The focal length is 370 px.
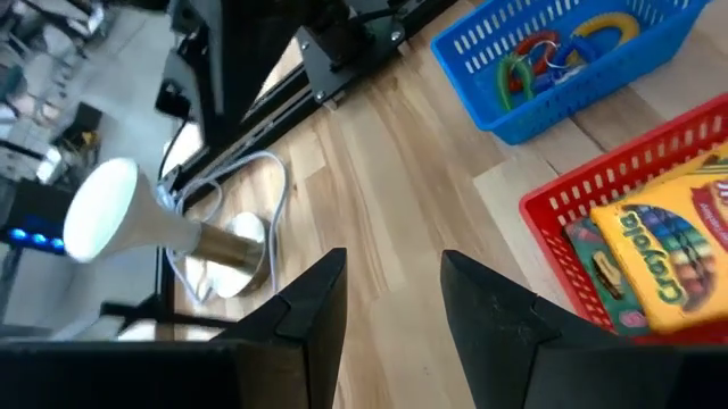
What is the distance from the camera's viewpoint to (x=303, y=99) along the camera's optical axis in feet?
1.496

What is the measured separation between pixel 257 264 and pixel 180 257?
0.172 m

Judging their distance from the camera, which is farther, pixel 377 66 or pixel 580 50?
pixel 377 66

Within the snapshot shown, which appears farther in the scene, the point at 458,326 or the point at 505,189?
the point at 505,189

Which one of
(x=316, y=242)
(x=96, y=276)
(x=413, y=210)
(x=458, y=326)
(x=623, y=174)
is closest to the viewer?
(x=458, y=326)

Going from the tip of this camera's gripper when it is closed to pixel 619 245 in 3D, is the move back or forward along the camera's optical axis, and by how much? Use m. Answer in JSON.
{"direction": "forward", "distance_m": 0.093}

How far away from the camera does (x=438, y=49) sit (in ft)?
1.013

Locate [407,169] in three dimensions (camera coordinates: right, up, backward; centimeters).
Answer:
(4.0, 3.6, -35.4)

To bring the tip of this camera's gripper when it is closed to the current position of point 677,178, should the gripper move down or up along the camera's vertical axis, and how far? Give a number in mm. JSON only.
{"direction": "up", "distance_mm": 34}

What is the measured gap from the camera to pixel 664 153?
0.210 m

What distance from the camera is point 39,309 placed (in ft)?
9.527

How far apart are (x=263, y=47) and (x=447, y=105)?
0.208 meters

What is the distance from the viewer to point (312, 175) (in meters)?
0.426

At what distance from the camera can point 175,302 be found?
486mm

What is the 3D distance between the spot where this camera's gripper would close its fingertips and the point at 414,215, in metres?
0.225

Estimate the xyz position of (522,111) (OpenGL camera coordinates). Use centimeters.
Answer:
(10.6, 6.4, -24.7)

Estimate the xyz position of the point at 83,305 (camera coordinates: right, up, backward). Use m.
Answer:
(-1.950, -0.676, -2.514)

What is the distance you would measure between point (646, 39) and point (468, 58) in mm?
137

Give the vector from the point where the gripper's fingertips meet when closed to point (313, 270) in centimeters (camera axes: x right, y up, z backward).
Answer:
(-2.3, 0.4, 2.0)

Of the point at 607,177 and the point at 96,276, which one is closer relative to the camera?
the point at 607,177

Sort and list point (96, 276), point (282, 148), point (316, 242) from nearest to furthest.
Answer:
1. point (316, 242)
2. point (282, 148)
3. point (96, 276)

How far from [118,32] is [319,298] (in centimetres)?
591.8

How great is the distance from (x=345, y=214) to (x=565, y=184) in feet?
0.698

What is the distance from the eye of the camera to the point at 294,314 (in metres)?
0.068

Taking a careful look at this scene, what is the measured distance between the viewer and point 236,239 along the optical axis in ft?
1.335

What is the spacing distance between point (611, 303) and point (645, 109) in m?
0.146

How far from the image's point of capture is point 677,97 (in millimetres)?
249
